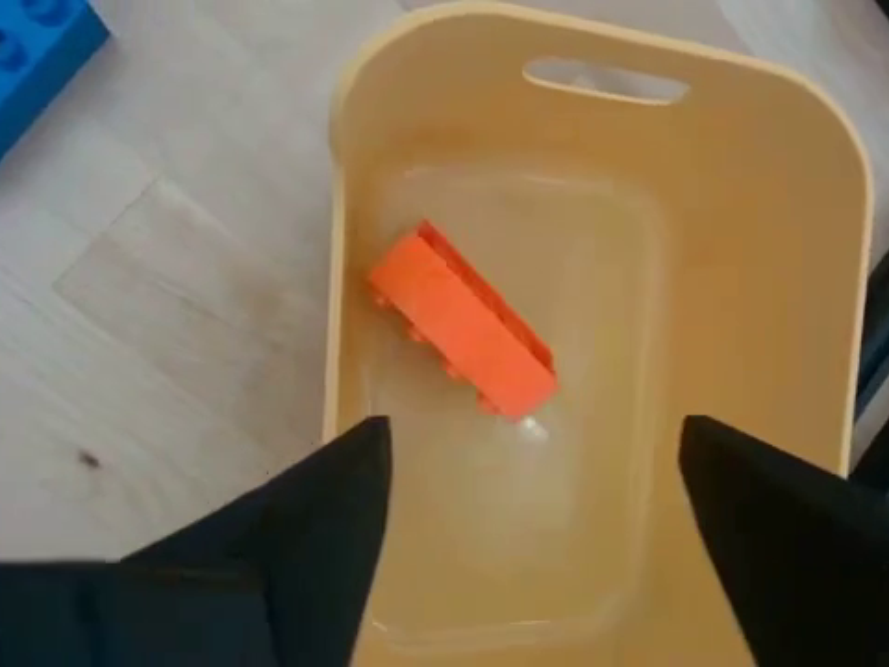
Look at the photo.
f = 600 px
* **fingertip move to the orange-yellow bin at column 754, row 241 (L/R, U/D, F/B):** 74 mm to the right / 18 mm up / 88 mm forward
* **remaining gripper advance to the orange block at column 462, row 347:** 63 mm
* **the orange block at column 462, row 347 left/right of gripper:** left
